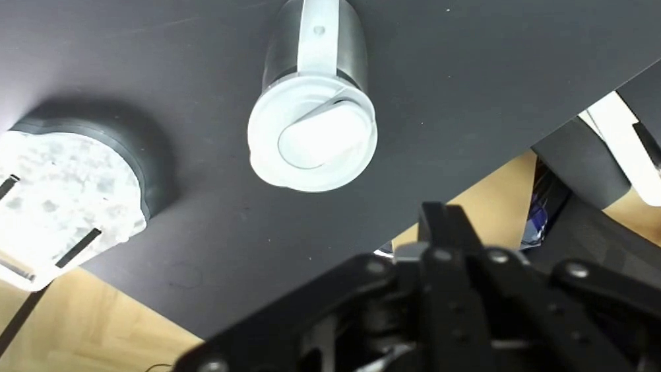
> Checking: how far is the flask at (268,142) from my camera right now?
Estimated at 327 millimetres.
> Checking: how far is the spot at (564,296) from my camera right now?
Estimated at 101 millimetres.
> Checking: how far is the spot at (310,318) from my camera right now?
Estimated at 100 millimetres.
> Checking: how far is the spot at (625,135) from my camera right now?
Estimated at 725 millimetres.
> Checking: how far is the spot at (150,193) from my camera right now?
Estimated at 637 millimetres.
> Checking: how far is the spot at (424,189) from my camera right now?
Estimated at 647 millimetres.
